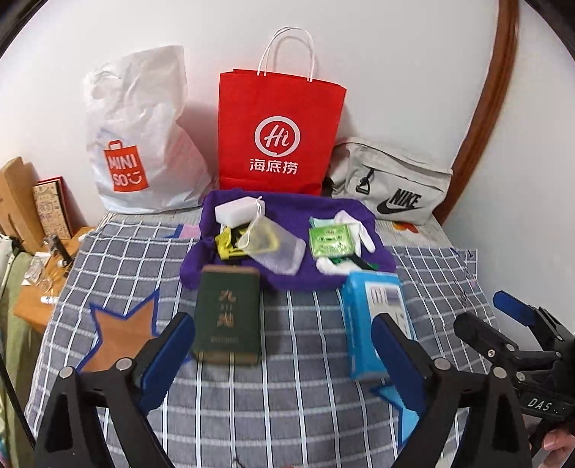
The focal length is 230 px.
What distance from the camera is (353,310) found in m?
0.31

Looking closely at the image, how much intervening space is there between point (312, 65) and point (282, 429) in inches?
25.32

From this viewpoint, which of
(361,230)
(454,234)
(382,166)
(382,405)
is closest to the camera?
(382,405)

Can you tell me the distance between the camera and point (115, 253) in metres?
0.34

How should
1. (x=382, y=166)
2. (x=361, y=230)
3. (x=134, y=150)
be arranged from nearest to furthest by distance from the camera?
(x=134, y=150)
(x=361, y=230)
(x=382, y=166)

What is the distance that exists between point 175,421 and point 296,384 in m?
0.17

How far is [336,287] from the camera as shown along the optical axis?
368 millimetres

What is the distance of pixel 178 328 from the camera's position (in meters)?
0.09

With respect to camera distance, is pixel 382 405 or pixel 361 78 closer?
pixel 382 405

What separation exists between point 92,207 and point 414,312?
2.997 feet

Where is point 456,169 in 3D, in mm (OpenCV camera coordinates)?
(560, -226, 609)

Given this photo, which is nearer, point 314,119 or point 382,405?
point 382,405

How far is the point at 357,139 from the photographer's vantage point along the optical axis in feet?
1.50

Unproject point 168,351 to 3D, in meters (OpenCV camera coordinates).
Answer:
(-0.048, 0.046, 0.076)

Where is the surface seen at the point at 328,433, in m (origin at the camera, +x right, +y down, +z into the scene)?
(0.053, 0.245, 0.207)

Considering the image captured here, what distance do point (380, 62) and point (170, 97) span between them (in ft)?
1.50

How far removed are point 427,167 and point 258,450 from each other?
2.105 feet

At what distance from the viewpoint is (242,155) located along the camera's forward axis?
0.44m

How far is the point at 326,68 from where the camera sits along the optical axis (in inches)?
16.64

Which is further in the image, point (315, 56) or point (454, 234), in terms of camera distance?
point (454, 234)

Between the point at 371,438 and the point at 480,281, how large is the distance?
0.59m

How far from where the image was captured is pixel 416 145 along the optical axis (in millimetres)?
572

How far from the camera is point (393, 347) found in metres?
0.09
